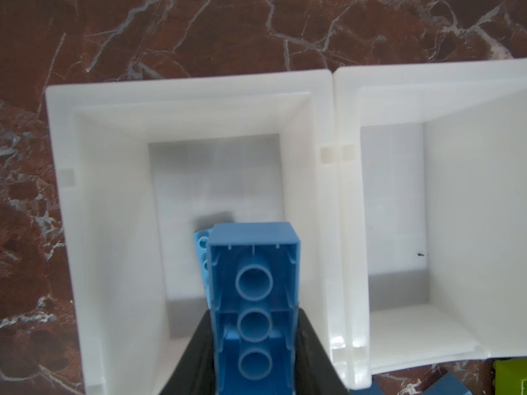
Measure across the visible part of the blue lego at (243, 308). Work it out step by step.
Real size ~ 3.0 cm
Endpoints: (210, 308), (297, 308)
Size in the image = 297 - 210 = 87 px
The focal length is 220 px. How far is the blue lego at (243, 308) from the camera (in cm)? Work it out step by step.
Distance = focal length * real size / size in the image = 220 * 3.0 / 87 = 7.6 cm
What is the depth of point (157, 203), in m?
0.167
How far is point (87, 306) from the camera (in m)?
0.096
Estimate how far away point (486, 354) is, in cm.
14.7
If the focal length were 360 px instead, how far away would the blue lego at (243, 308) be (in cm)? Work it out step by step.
Distance = focal length * real size / size in the image = 360 * 3.0 / 87 = 12.4 cm
